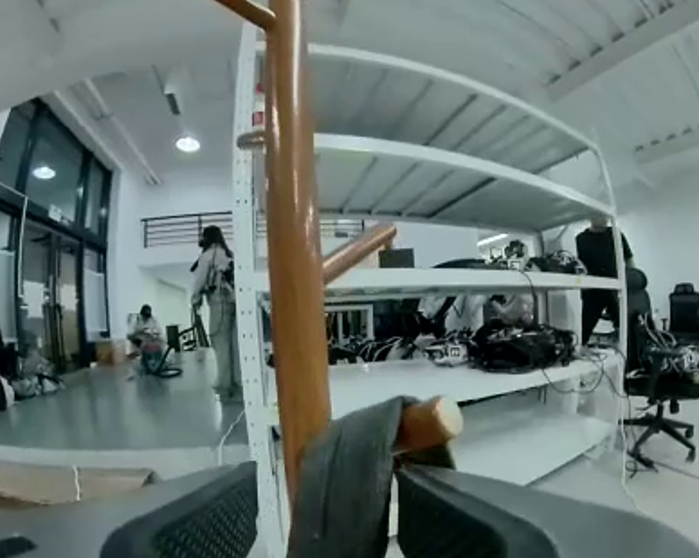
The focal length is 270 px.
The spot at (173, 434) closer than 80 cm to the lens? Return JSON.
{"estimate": false}
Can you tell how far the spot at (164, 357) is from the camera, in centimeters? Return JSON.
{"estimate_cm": 296.0}
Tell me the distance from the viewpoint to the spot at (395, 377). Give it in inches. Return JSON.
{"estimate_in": 39.7}
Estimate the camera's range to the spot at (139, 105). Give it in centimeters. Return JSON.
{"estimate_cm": 342.3}
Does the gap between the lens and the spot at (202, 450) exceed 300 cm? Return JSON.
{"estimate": false}
